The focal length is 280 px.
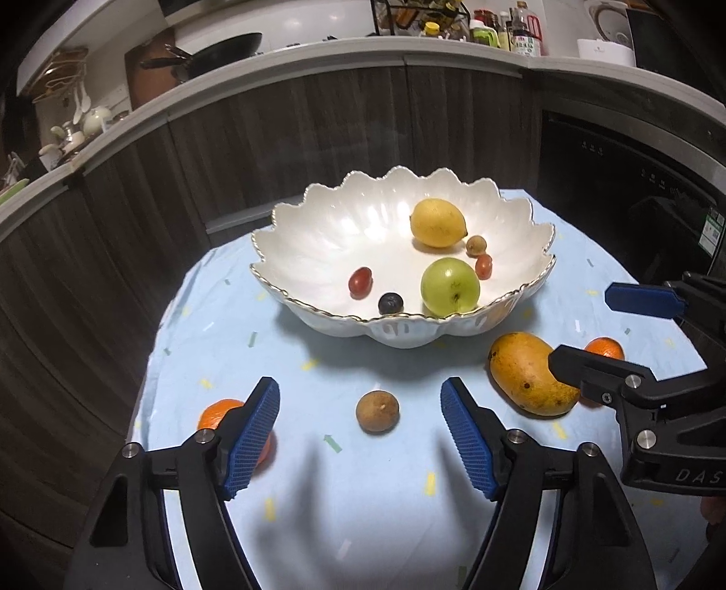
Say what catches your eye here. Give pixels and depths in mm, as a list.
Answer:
- brown fruit [378, 412]: 156 mm

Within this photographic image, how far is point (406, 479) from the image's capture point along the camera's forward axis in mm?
139

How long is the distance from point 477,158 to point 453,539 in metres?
0.82

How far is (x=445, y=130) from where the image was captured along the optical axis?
23.17 inches

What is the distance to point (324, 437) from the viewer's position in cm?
16.6

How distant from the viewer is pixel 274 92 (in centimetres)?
47.0

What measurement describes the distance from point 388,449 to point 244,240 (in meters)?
0.35

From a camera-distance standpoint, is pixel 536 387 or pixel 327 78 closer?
pixel 536 387

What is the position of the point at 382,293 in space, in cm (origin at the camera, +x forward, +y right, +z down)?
(25.6, 2.1, -1.4)

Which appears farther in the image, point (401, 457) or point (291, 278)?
point (291, 278)

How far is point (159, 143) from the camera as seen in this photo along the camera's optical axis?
1.533 ft

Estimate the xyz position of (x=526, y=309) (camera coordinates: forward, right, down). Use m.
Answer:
(0.223, 0.152, 0.000)

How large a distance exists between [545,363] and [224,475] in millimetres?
179

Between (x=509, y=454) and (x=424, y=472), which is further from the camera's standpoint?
(x=424, y=472)

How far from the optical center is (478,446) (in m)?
0.07

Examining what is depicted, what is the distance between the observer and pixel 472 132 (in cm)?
59.5

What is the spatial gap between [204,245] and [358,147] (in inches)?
19.46

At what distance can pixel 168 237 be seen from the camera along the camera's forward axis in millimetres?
643
